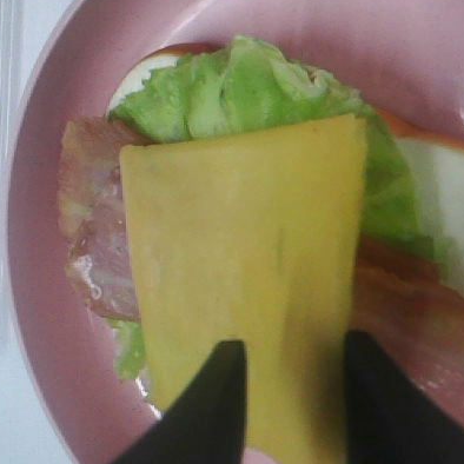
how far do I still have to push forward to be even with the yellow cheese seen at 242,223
22 mm
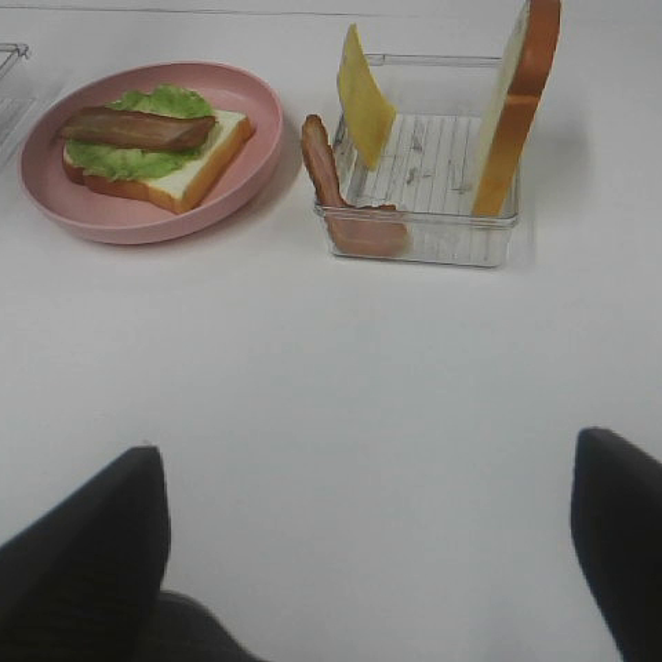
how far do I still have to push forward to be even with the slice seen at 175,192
400 mm
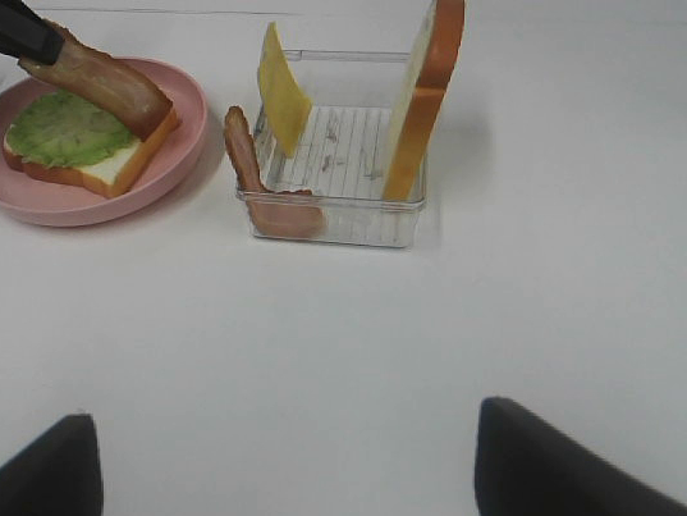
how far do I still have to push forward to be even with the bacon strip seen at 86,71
420 mm
